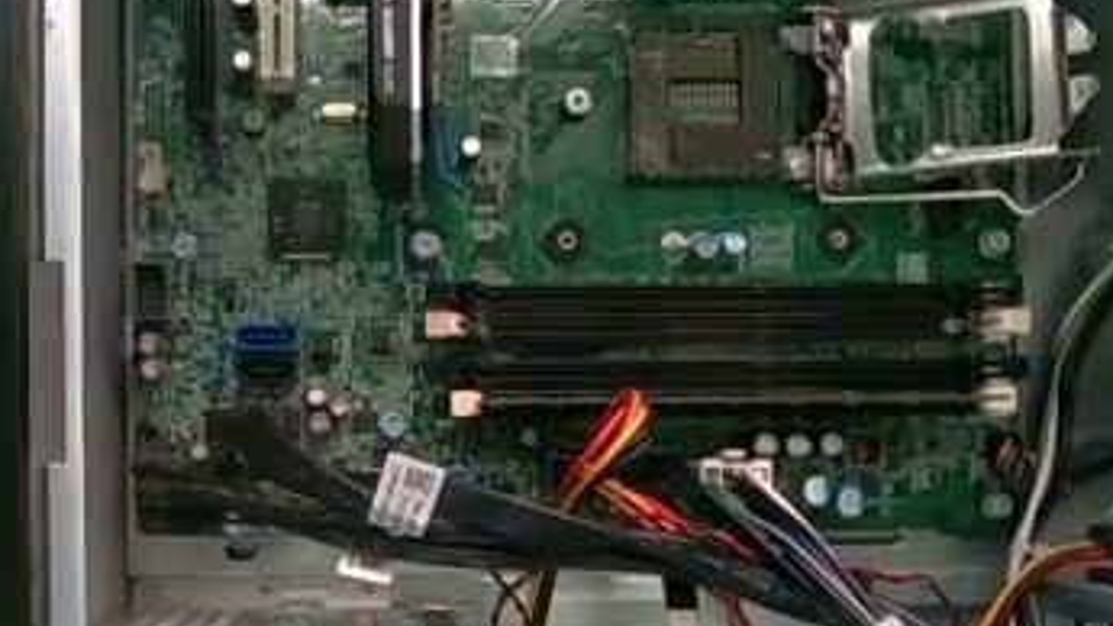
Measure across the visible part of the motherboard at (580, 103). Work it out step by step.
True size: about 24.1 cm
Opposite edges: (133, 103), (1027, 103)
Size in the image = 1027 - 133 = 894 px
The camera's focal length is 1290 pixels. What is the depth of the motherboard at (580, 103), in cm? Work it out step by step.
Distance = focal length * true size / size in the image = 1290 * 24.1 / 894 = 34.8 cm
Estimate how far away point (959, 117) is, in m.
0.35
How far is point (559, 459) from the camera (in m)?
0.34
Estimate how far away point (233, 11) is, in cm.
35.0
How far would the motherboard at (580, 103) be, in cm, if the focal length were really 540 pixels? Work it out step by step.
Distance = focal length * true size / size in the image = 540 * 24.1 / 894 = 14.6 cm
